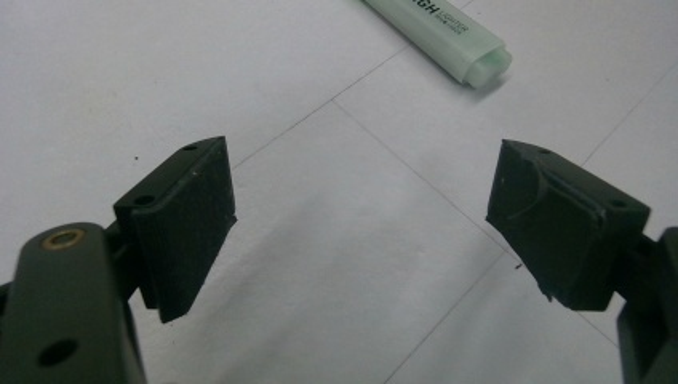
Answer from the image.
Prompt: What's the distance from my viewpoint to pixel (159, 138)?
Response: 14.5 cm

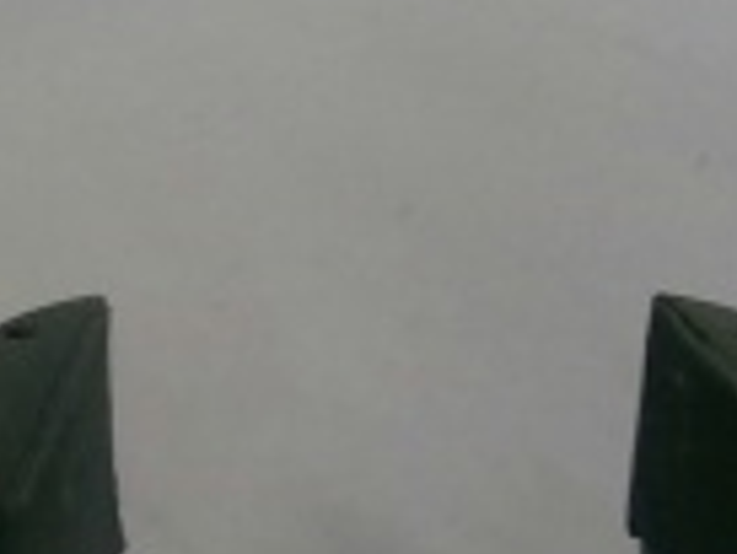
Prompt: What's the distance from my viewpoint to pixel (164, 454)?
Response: 16.1 cm

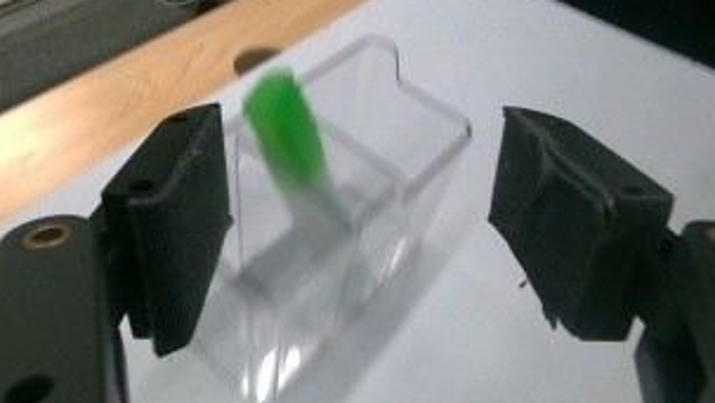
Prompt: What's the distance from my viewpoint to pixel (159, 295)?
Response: 8.3 cm

